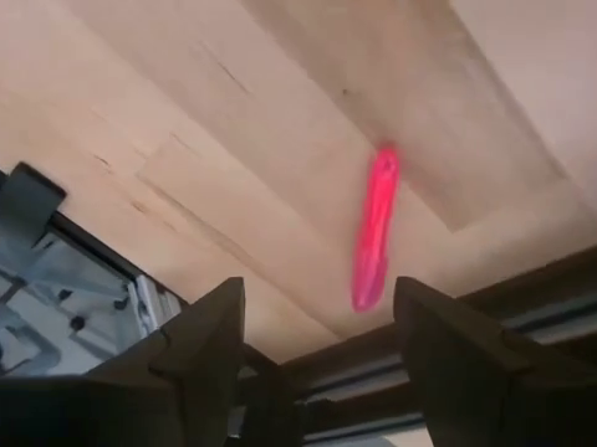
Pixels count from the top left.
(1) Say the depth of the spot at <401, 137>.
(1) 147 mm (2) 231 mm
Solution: 1
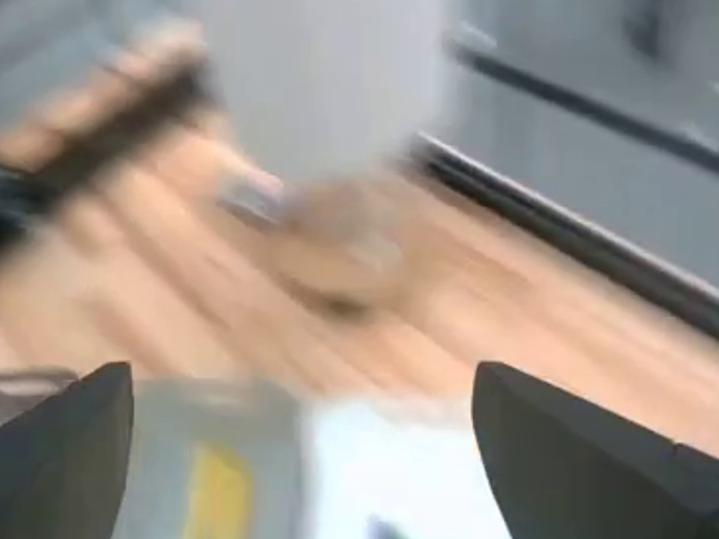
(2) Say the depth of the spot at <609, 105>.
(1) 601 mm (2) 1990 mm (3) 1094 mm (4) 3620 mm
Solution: 2
